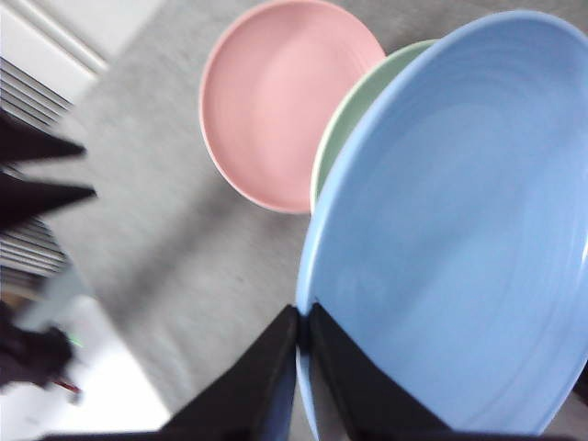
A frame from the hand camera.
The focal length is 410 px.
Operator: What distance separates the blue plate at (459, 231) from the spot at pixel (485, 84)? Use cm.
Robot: 6.1 cm
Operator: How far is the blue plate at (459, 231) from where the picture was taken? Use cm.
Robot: 17.9 cm
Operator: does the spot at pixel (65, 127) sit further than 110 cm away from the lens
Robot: no
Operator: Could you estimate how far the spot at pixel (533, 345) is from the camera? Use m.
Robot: 0.205 m
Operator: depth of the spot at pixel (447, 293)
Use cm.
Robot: 18.5 cm
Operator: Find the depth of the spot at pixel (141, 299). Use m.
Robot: 0.518 m
